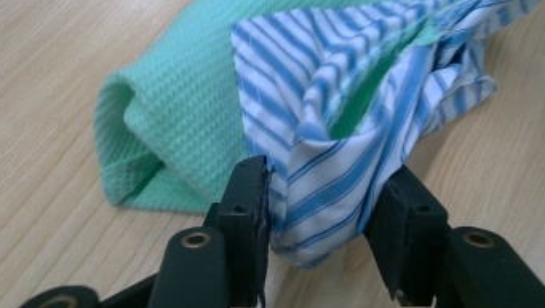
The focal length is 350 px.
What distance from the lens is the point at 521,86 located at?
14.9 cm

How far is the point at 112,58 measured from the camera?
0.175 metres

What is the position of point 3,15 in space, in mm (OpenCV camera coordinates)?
(-145, -75, 193)

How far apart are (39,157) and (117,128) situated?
0.052 metres

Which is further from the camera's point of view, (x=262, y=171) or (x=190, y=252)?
(x=262, y=171)

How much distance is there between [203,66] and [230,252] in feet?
0.185

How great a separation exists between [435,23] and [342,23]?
0.125 feet

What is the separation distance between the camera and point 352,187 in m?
0.085

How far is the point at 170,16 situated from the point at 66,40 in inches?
2.16

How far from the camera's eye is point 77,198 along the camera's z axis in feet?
0.484

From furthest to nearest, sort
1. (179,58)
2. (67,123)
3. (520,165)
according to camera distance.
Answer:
(67,123) > (520,165) > (179,58)

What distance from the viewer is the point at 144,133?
0.348 ft

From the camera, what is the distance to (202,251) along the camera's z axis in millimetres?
65

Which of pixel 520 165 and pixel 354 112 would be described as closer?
pixel 354 112

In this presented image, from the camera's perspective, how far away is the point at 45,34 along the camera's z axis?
0.185m

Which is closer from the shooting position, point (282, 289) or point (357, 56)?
point (357, 56)

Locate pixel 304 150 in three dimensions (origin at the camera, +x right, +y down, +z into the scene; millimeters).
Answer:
(8, -1, 85)

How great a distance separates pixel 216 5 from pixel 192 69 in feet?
0.128

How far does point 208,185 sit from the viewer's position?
0.103 m

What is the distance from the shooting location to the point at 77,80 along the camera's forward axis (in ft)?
0.562

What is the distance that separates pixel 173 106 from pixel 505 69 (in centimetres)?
14.5

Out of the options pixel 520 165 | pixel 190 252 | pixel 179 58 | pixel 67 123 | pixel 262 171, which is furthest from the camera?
pixel 67 123

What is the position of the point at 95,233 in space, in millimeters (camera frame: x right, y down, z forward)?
(-72, 32, 141)
